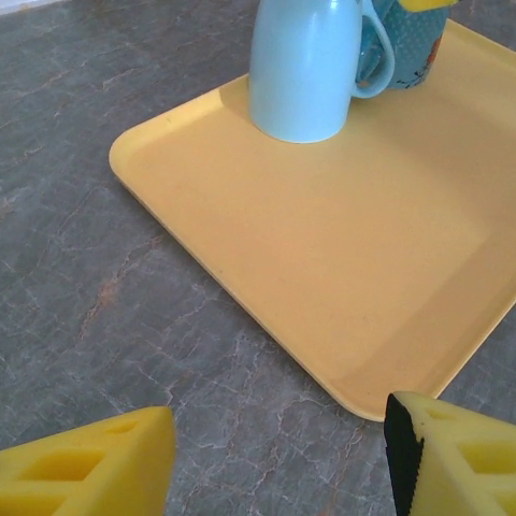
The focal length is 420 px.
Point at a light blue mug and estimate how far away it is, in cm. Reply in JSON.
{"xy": [305, 40], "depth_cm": 26.9}
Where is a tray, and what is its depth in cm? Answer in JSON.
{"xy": [380, 244], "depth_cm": 28.0}
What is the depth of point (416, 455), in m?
0.07
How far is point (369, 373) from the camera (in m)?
0.23
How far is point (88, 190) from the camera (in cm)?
29.3
